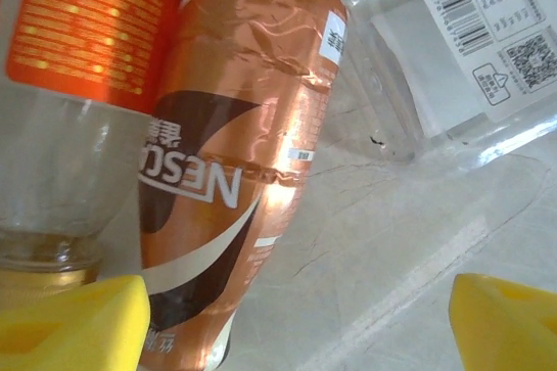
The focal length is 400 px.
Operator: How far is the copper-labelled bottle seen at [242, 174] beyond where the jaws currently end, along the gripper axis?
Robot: approx. 36 mm
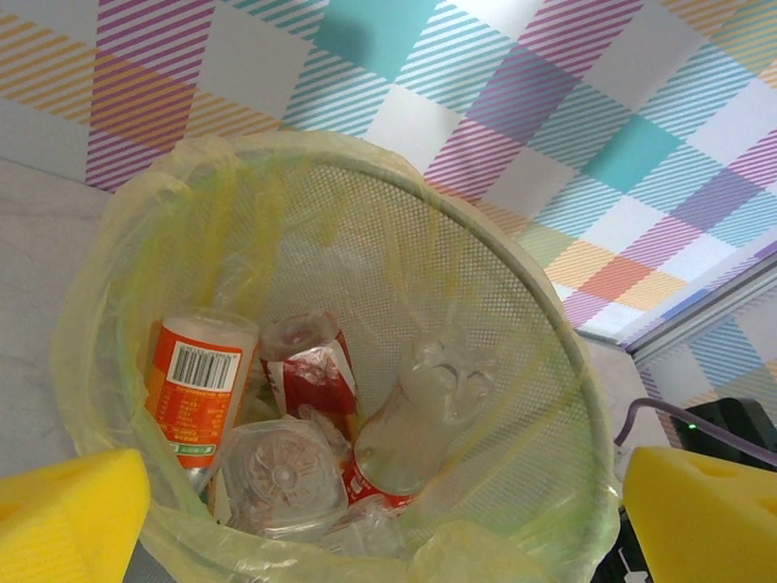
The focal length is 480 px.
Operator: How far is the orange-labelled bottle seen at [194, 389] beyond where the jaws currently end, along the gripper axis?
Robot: approx. 146 mm
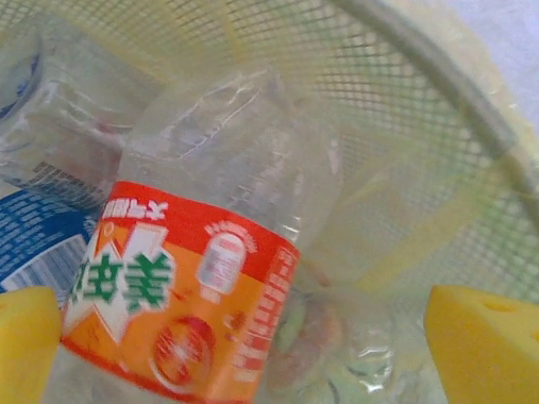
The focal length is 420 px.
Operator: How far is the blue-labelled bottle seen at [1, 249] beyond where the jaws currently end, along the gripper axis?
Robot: approx. 41 mm
